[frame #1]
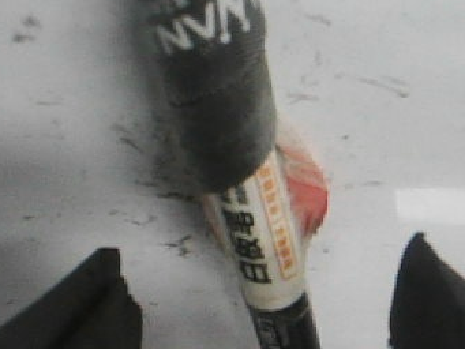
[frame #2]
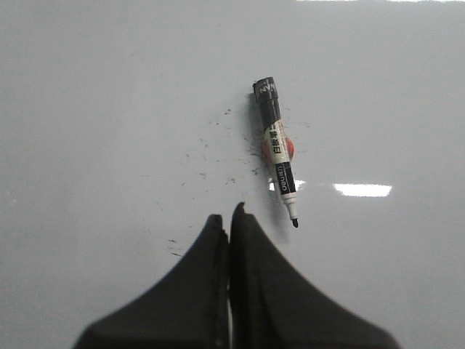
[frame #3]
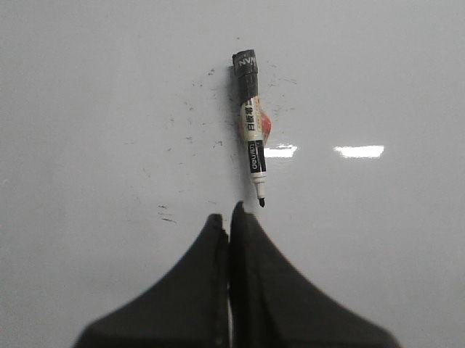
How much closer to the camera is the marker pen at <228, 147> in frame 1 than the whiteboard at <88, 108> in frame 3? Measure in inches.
8.4 inches

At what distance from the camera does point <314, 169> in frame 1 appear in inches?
approximately 6.6 inches

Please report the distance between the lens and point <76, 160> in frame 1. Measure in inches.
approximately 6.7 inches

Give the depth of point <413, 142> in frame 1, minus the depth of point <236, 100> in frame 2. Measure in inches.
-7.6 inches

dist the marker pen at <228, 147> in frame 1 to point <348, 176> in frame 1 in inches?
approximately 2.0 inches

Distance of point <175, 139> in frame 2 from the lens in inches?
approximately 14.0 inches

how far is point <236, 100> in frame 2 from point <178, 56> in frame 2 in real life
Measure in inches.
approximately 3.0 inches

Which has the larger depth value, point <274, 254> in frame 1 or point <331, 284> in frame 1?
point <331, 284> in frame 1

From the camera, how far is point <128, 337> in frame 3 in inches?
approximately 2.1 inches

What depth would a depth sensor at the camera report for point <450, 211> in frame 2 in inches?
approximately 13.1 inches

